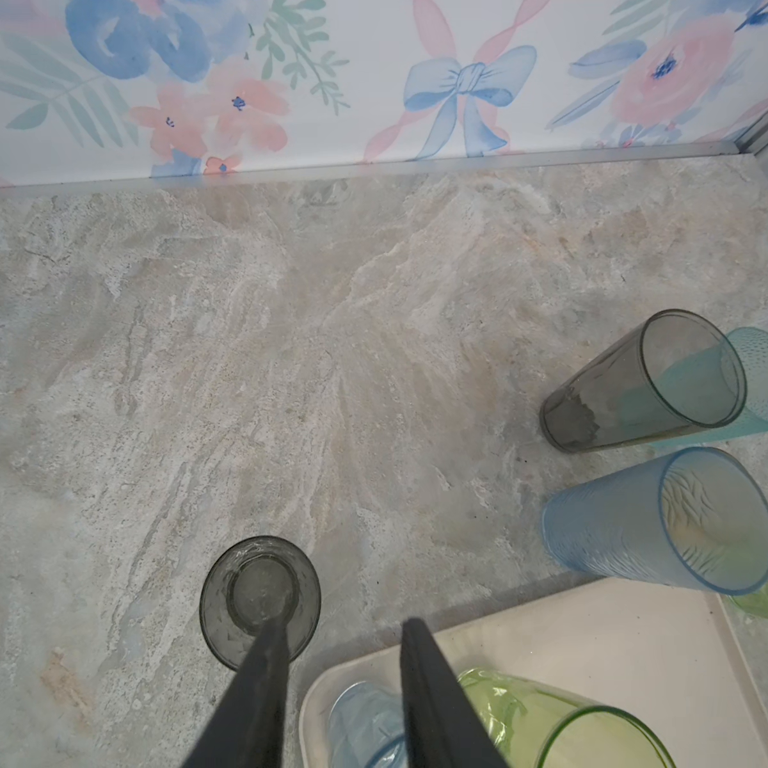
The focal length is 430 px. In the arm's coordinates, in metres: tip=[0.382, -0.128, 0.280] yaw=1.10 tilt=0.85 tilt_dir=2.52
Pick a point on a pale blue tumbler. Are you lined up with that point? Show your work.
Pale blue tumbler: at (650, 507)
Going straight down, the gripper lands at: (295, 589)
Error right in the image ≈ 0.211 m
Error up in the image ≈ 0.044 m
Image right, in the arm's axes = (cos(yaw), sin(yaw)) = (cos(1.10), sin(1.10)) = (0.454, 0.891)
Image up, in the arm's axes = (-sin(yaw), cos(yaw)) = (-0.891, 0.454)
Move = error right * image right + error up * image up = 0.211 * (0.454, 0.891) + 0.044 * (-0.891, 0.454) = (0.057, 0.208) m
New position = tip + move = (0.382, -0.128) + (0.057, 0.208) = (0.439, 0.080) m
Distance to move = sqrt(0.057^2 + 0.208^2) = 0.216 m
Lined up (within 0.02 m)? 0.216 >= 0.02, so no
